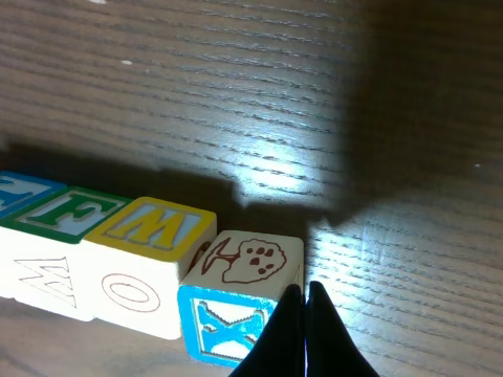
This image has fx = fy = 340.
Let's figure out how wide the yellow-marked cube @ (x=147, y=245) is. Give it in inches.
Approximately 1.2 inches.

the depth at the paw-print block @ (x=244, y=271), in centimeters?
Maybe 9.9 centimeters.

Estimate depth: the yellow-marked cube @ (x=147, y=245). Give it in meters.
Maybe 0.098 meters.

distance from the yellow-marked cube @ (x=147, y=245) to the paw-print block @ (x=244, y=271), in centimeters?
~2.9 centimeters

